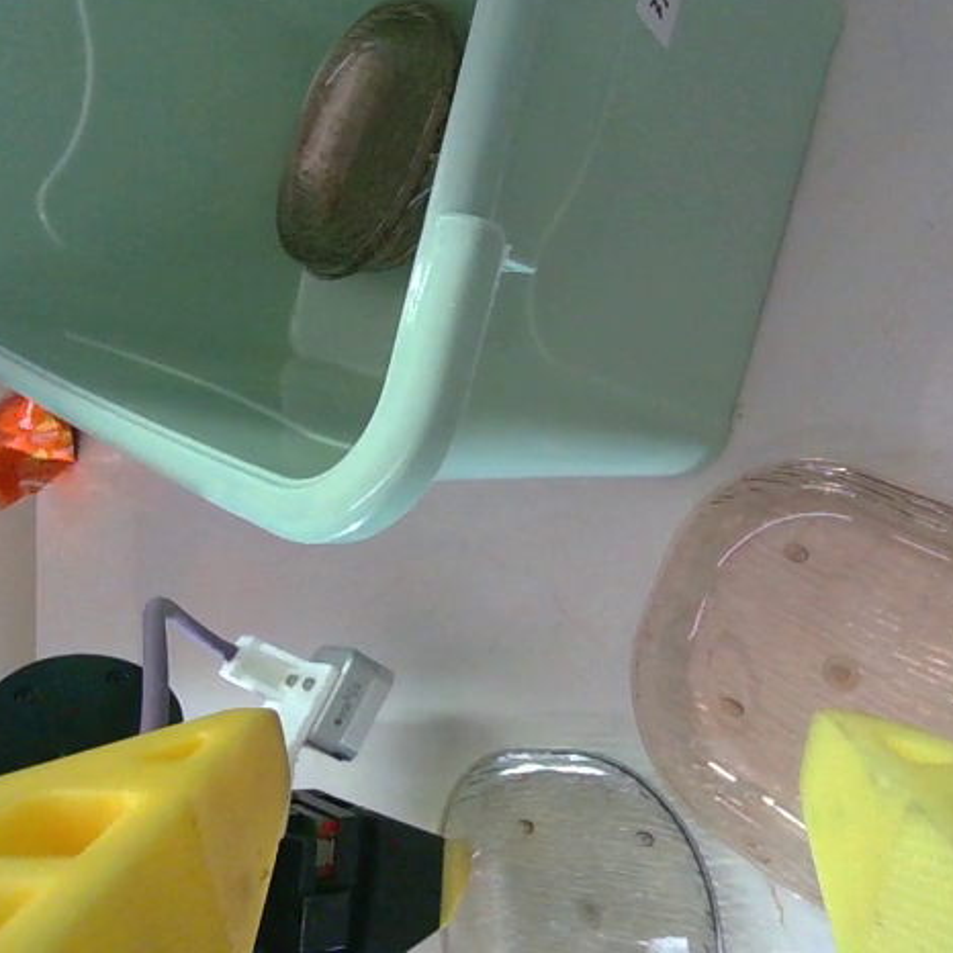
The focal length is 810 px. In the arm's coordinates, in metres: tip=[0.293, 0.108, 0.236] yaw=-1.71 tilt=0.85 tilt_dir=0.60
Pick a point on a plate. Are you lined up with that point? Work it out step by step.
Plate: at (821, 585)
Going straight down, the gripper lands at: (941, 628)
Offset right in the image ~ -0.039 m
Offset up in the image ~ 0.013 m
Image right, in the arm's axes = (cos(yaw), sin(yaw)) = (cos(-1.71), sin(-1.71)) = (-0.139, -0.990)
Image up, in the arm's axes = (-sin(yaw), cos(yaw)) = (0.990, -0.139)
Move = offset right * image right + offset up * image up = -0.039 * (-0.139, -0.990) + 0.013 * (0.990, -0.139) = (0.018, 0.037) m
Target = tip + move = (0.293, 0.108) + (0.018, 0.037) = (0.311, 0.145) m
Distance to move = sqrt(0.018**2 + 0.037**2) = 0.041 m
Lined up (within 0.02 m)? 0.041 >= 0.02, so no
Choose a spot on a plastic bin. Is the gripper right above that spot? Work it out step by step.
Plastic bin: at (567, 328)
Going straight down, the gripper lands at: (941, 628)
Offset right in the image ~ -0.061 m
Offset up in the image ~ 0.082 m
Image right, in the arm's axes = (cos(yaw), sin(yaw)) = (cos(-1.71), sin(-1.71)) = (-0.139, -0.990)
Image up, in the arm's axes = (-sin(yaw), cos(yaw)) = (0.990, -0.139)
Move = offset right * image right + offset up * image up = -0.061 * (-0.139, -0.990) + 0.082 * (0.990, -0.139) = (0.090, 0.049) m
Target = tip + move = (0.293, 0.108) + (0.090, 0.049) = (0.383, 0.157) m
Distance to move = sqrt(0.090**2 + 0.049**2) = 0.102 m
Lined up (within 0.02 m)? 0.102 >= 0.02, so no
